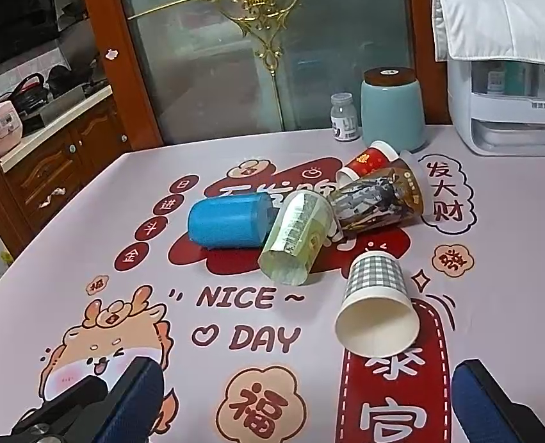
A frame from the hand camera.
Question: Order the point at <132, 70> and the point at <340, 219> by distance to the camera: which is closest? Reply in plain English.
Answer: Looks like the point at <340, 219>.

Question: From where the camera is, is the point at <164, 41> the more distant one compared to the point at <372, 150>?
Answer: Yes.

Question: What's the camera-distance offset of the point at <202, 266> beyond the point at <346, 389> in centimeters? Reply in plain English.
Answer: by 18.7 centimeters

Question: Work out how far the point at <407, 271> is from the camera's viewpoint. [centimeters] Reply in plain English.
Answer: About 41.7 centimeters from the camera.

Question: Checking: how far is the point at <164, 41> from the point at <346, 389> in centimeters? Reply in plain English.
Answer: It comes to 81.0 centimeters.

Question: distance the point at <372, 150> and the point at <407, 271>
[centimeters] Reply in plain English.
Answer: Close to 19.6 centimeters.

